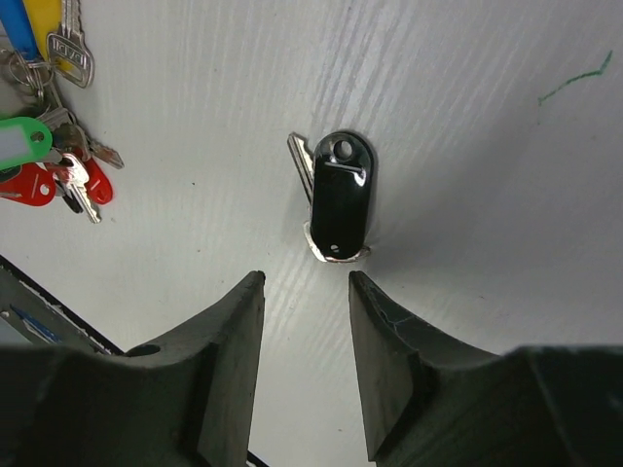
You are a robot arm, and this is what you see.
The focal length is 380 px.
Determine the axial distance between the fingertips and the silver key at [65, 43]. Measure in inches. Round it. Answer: 4in
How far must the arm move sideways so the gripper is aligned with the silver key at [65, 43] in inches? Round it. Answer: left 4in
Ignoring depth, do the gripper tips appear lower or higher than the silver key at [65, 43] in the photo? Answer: lower
